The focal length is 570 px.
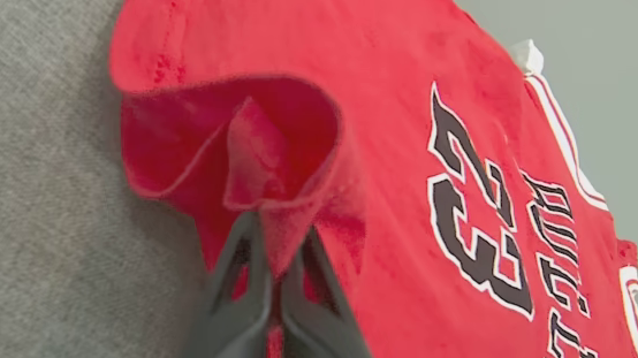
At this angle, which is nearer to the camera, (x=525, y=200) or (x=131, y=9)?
(x=131, y=9)

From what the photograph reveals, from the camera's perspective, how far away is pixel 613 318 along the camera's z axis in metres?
0.340

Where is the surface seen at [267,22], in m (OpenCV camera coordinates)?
(-0.016, -0.049, 0.177)

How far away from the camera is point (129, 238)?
0.388ft

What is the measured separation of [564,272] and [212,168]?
23.5cm

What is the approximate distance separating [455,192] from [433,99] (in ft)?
0.148

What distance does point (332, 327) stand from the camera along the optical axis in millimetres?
78

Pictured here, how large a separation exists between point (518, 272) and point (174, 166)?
18.2 centimetres

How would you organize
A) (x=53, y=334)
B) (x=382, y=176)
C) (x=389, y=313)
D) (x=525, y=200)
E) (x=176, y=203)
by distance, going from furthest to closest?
(x=525, y=200) → (x=382, y=176) → (x=389, y=313) → (x=176, y=203) → (x=53, y=334)

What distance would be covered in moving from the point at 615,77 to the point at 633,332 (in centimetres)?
56.1

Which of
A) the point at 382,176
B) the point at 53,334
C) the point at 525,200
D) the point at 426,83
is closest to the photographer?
the point at 53,334

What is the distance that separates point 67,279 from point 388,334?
0.336 feet

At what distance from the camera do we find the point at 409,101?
238mm

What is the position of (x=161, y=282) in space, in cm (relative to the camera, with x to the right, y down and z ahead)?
(-3.5, 2.3, 12.2)

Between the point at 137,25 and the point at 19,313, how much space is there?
0.243 ft

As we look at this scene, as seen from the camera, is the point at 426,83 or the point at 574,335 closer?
the point at 426,83

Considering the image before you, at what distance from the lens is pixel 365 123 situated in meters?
0.204

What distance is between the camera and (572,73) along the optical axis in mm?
819

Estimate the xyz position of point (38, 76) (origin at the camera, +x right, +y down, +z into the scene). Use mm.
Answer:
(-59, -22, 113)

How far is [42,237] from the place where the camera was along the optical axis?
10.4 centimetres

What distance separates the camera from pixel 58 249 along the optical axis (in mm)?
106

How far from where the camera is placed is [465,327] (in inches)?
8.09

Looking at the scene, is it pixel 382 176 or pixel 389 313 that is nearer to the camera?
pixel 389 313
